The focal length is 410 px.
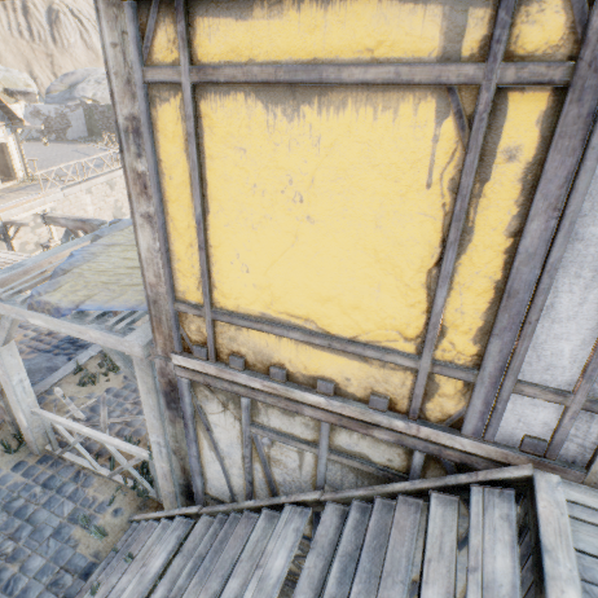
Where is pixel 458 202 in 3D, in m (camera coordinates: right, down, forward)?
(0.89, -0.54, 2.44)

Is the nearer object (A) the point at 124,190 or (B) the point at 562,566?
(B) the point at 562,566

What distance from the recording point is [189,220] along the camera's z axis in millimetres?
3195

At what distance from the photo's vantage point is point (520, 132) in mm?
2227

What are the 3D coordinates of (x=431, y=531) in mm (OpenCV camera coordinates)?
(916, 1631, 2909)

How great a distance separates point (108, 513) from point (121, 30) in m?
5.82

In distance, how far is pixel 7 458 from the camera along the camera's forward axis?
6.31 meters

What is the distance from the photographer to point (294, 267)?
3.04m

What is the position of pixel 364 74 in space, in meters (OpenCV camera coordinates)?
(0.34, -1.21, 2.33)

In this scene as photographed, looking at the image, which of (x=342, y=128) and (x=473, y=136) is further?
(x=342, y=128)

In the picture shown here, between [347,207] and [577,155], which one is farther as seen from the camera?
[347,207]

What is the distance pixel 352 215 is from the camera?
107 inches

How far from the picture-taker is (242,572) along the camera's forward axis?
3.55m

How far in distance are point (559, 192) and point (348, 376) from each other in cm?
182

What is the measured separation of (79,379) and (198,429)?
4.92 metres

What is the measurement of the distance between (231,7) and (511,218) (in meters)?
2.00

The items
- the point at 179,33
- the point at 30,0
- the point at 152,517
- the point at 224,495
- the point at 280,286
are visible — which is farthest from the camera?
the point at 30,0

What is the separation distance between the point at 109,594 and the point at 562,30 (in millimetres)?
5931

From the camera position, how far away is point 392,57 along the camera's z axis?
2278mm

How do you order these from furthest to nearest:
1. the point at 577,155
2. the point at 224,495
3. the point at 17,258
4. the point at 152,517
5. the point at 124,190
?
the point at 124,190 > the point at 17,258 > the point at 152,517 > the point at 224,495 > the point at 577,155

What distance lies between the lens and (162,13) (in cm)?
259

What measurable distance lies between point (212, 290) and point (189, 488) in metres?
2.80

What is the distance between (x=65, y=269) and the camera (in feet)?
17.9
